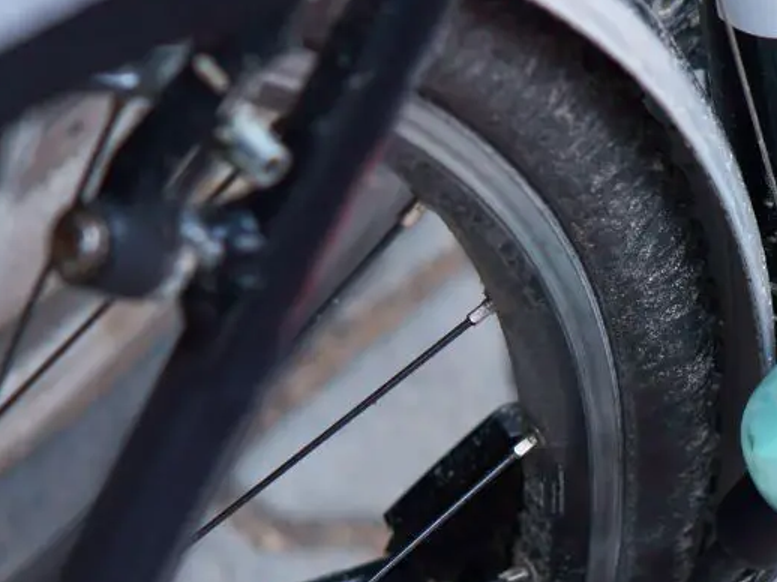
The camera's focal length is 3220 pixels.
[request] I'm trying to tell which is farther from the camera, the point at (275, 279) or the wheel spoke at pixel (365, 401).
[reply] the wheel spoke at pixel (365, 401)
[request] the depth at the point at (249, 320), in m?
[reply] around 0.598 m
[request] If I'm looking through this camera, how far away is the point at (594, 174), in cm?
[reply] around 71.2 cm
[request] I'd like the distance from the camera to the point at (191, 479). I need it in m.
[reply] around 0.610 m
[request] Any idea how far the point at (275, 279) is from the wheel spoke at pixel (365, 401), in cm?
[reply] around 19.3 cm
